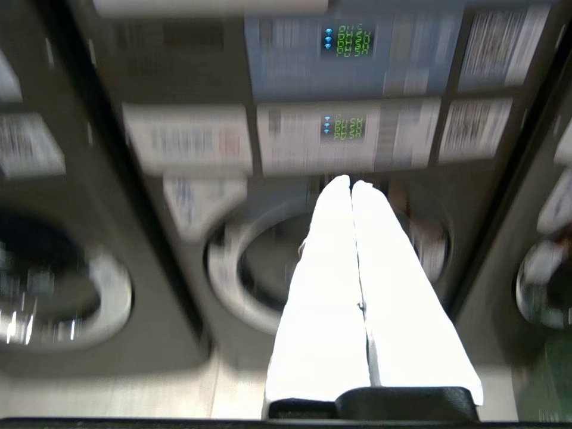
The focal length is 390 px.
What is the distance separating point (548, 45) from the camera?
1.721ft

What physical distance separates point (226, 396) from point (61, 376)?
48.0 centimetres

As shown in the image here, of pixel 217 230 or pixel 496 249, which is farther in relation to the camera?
pixel 496 249

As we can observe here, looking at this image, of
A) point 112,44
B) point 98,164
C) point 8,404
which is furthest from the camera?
point 8,404

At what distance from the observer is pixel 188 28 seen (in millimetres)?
488

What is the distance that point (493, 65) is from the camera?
531 mm

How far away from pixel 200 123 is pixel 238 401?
1004 millimetres

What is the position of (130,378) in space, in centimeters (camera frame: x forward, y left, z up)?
(116.6, 45.2, -48.1)

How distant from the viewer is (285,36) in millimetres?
491

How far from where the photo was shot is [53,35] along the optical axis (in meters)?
0.522

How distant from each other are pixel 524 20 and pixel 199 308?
2.744 feet

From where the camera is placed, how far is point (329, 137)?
59.6cm

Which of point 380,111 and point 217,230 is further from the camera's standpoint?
point 217,230

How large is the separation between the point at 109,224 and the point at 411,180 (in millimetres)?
563

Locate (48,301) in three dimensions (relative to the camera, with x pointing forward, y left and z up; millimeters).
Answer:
(904, 528, -195)

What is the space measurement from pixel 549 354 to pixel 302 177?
34.18 inches

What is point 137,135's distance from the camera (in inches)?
23.67

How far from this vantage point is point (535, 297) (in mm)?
885

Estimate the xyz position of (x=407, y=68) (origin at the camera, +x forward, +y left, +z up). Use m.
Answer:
(0.523, -0.168, 0.201)

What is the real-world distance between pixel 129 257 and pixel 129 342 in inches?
12.82

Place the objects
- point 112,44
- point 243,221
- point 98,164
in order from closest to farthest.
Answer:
1. point 112,44
2. point 98,164
3. point 243,221

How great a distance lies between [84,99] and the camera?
0.583 meters

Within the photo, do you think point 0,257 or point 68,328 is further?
point 68,328
